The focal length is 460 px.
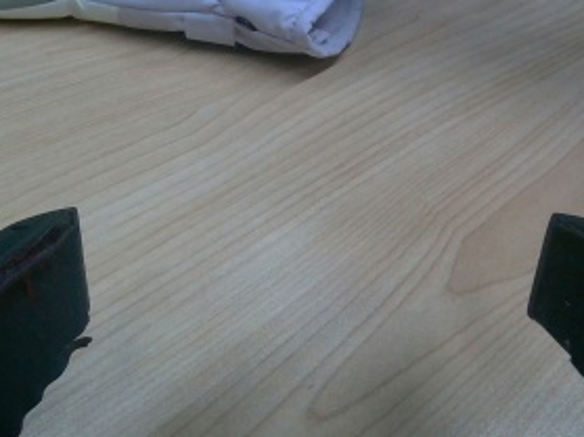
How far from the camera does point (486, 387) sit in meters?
0.13

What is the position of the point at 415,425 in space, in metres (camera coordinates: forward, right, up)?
(0.118, 0.031, -0.053)

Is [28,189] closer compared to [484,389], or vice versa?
[484,389]

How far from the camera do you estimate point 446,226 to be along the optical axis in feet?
0.54

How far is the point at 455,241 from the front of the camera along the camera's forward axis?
0.524ft

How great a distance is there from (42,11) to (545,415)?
0.29 meters

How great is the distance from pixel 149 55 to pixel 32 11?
7.7 centimetres

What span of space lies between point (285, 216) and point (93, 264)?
6.7 cm

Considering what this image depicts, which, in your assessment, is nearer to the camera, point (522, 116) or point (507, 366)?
point (507, 366)

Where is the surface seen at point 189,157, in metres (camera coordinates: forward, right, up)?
(0.182, -0.042, 0.025)

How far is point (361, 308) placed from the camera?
0.14 m

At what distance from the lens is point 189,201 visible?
16.6cm

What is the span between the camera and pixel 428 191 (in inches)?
6.90

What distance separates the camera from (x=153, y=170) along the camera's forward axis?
176 mm

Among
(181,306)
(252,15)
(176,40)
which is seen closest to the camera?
(181,306)

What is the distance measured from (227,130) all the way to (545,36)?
0.20 meters

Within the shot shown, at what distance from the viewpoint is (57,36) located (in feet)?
0.81

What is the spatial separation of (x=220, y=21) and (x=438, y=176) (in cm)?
13.0

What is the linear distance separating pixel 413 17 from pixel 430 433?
239mm

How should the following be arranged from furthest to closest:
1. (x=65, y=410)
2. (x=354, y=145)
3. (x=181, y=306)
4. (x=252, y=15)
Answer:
(x=252, y=15) > (x=354, y=145) > (x=181, y=306) > (x=65, y=410)

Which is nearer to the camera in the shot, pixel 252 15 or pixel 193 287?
pixel 193 287

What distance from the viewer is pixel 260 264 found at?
0.15 m

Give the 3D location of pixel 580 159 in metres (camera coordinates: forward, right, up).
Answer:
(0.191, 0.118, 0.024)
